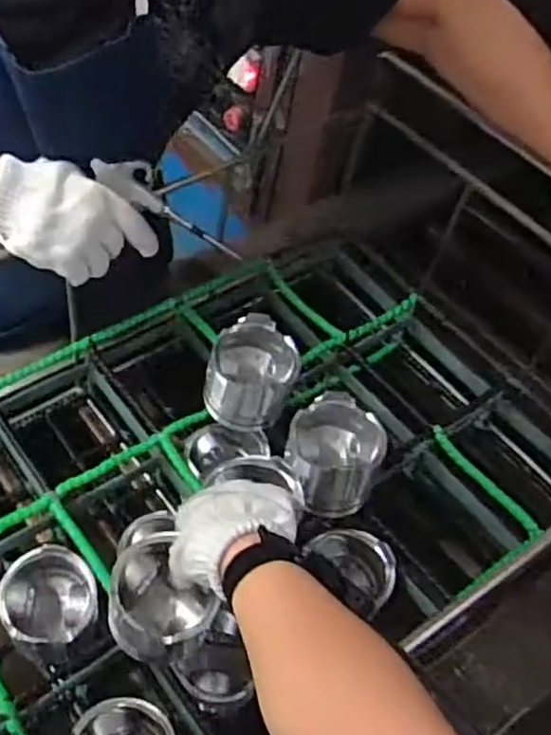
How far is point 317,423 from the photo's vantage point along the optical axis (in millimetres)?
749

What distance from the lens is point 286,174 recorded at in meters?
1.19

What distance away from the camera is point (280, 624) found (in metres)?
0.46

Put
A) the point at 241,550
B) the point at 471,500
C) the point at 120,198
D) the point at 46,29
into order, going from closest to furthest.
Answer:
1. the point at 241,550
2. the point at 46,29
3. the point at 120,198
4. the point at 471,500

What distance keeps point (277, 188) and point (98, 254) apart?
57.1cm

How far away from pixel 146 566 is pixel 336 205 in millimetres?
631

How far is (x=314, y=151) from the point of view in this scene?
1.14 metres

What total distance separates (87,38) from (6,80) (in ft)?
0.26

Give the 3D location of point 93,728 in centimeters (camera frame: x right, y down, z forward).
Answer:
(-15.7, 31.4, 58.8)

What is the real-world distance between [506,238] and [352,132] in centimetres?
25.4

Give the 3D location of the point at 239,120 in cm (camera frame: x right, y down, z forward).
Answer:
(-6.3, -39.9, 121.8)

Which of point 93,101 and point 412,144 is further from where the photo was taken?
point 412,144

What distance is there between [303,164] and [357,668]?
88.8cm

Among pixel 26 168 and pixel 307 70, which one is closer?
pixel 26 168

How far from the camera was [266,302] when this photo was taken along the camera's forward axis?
102.4 cm

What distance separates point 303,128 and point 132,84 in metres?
0.52

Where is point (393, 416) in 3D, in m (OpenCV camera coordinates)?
(0.140, 0.062, 0.897)

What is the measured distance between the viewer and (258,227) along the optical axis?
125.0cm

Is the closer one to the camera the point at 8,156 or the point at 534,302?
the point at 8,156

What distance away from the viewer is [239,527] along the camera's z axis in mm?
524

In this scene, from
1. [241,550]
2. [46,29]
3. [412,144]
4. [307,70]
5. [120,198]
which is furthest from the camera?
[307,70]

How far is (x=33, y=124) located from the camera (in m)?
0.65

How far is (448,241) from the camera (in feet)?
3.12
